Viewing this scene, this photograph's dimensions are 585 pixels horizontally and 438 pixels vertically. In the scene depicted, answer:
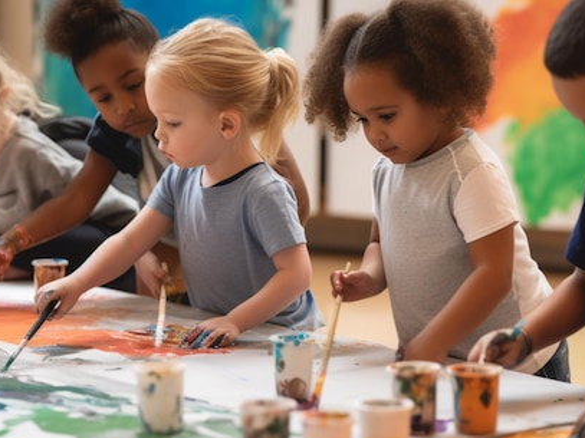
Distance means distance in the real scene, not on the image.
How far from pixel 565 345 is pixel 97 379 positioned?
90 cm

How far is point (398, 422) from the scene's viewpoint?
1373mm

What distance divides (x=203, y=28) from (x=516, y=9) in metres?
2.43

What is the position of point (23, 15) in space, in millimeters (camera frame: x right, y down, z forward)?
(-1295, -983, 5842)

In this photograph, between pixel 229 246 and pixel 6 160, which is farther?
pixel 6 160

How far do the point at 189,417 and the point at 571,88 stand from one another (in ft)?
2.14

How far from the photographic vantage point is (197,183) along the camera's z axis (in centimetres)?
237

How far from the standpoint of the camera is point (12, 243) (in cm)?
268

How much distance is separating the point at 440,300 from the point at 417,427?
56 centimetres

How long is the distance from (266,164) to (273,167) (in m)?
0.27

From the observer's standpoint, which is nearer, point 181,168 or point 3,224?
point 181,168

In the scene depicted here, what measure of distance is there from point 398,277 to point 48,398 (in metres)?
0.69

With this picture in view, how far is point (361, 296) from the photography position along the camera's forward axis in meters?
2.08

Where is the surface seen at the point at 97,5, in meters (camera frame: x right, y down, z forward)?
(-0.44, -0.48, 2.72)

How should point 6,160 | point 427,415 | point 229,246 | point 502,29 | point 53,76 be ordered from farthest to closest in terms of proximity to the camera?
point 53,76
point 502,29
point 6,160
point 229,246
point 427,415

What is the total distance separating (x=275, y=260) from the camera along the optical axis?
2183mm

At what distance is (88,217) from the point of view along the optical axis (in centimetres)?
303

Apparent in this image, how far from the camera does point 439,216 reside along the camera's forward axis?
6.65 ft

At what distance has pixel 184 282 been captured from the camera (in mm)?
2702

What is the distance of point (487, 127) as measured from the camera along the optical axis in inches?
180

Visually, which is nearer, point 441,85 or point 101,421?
point 101,421

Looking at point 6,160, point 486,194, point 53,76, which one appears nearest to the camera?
point 486,194

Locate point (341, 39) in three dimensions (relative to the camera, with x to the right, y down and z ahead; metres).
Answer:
(0.09, -0.31, 2.12)
